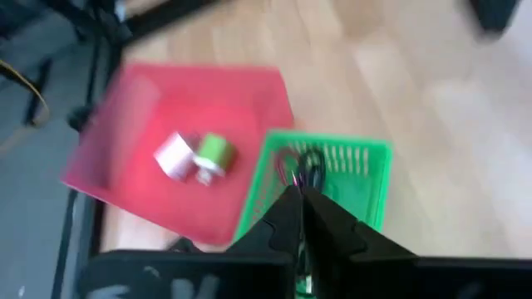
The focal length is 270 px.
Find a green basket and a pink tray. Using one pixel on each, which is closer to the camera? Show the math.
Green basket: pixel (357, 157), depth ≈ 24.0 cm
Pink tray: pixel (189, 100), depth ≈ 37.8 cm
Comparison: 24.0 < 37.8
Closer: green basket
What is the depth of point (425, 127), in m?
0.255
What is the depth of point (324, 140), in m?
0.238
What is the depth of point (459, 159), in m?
0.235
